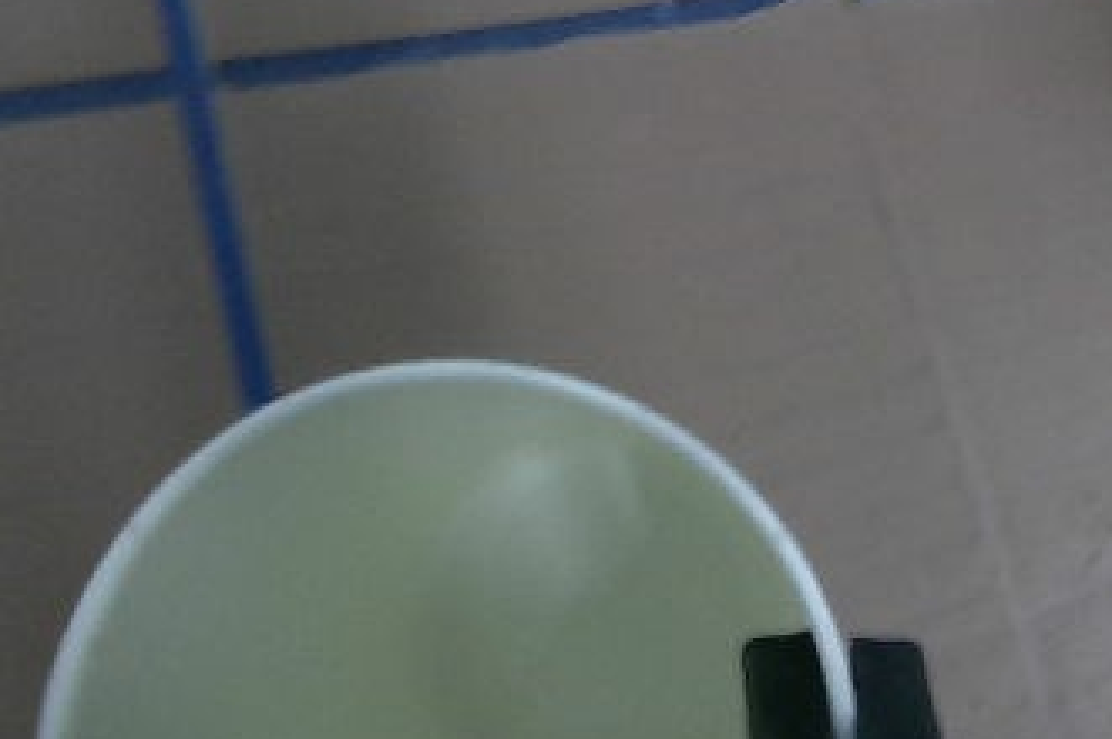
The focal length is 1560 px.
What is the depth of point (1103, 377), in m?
0.609
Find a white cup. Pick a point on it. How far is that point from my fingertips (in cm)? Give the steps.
Where the fingertips would meet: at (854, 733), depth ≈ 16.0 cm
White cup: at (424, 629), depth ≈ 21.3 cm
Ahead = object depth - fingertip depth = 21.3 - 16.0 = 5.3 cm
Right of the fingertips ≈ -5.5 cm
Down from the fingertips ≈ 0.5 cm
Distance = √(ahead² + right² + down²) = √(5.3² + (-5.5)² + 0.5²) = 7.7 cm
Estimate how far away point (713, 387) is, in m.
0.527
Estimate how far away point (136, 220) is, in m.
0.454
